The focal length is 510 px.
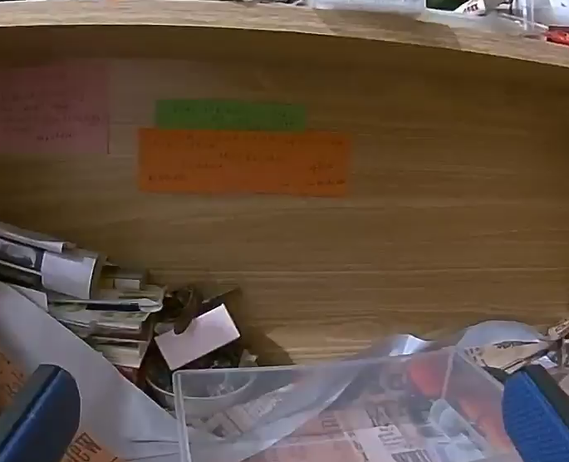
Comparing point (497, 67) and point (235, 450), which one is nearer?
point (497, 67)

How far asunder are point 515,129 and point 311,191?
25.2cm

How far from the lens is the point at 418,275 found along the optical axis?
0.565 m

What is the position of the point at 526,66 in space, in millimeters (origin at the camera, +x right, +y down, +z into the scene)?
(173, -118, 325)

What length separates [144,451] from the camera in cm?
38.9

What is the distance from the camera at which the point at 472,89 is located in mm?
523

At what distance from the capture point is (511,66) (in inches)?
13.28

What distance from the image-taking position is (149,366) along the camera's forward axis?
454 millimetres

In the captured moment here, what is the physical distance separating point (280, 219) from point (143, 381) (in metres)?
0.211

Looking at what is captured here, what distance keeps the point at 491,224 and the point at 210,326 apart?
34.1cm

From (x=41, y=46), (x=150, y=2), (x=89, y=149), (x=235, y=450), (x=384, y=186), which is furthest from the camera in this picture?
(x=384, y=186)

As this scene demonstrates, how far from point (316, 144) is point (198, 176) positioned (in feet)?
0.403

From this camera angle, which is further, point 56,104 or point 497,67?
point 56,104

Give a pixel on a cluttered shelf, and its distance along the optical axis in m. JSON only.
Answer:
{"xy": [258, 18], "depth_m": 0.258}

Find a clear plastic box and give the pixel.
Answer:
(335, 435)

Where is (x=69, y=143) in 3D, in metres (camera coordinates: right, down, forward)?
(-0.212, -0.086, 0.470)

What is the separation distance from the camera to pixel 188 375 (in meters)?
0.397

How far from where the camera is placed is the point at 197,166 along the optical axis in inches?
19.58

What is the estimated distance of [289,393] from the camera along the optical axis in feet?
1.464
